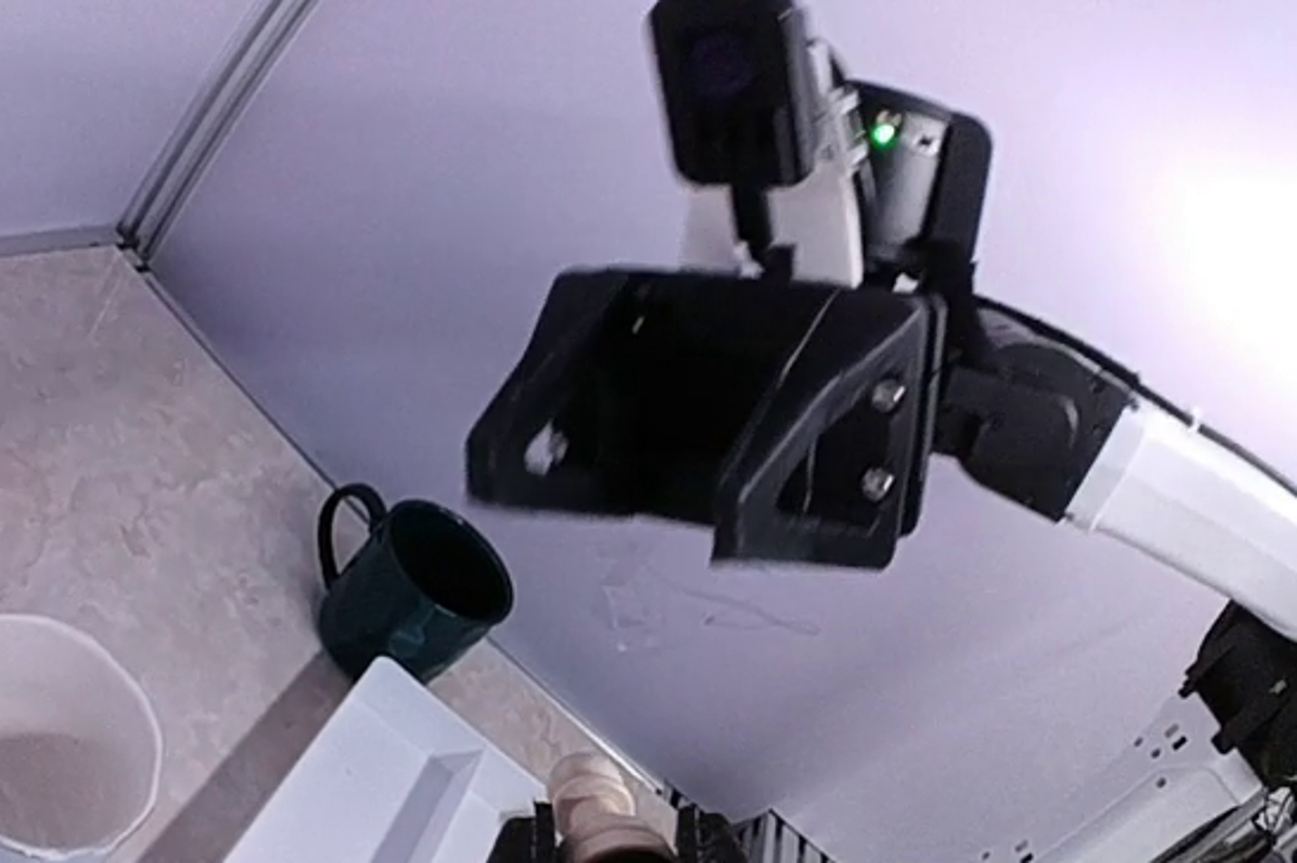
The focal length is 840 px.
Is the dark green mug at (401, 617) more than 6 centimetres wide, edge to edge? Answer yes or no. Yes
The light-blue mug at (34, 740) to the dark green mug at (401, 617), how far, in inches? Estimated: 8.5 inches.
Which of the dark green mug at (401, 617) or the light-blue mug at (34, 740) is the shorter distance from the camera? I'd say the light-blue mug.
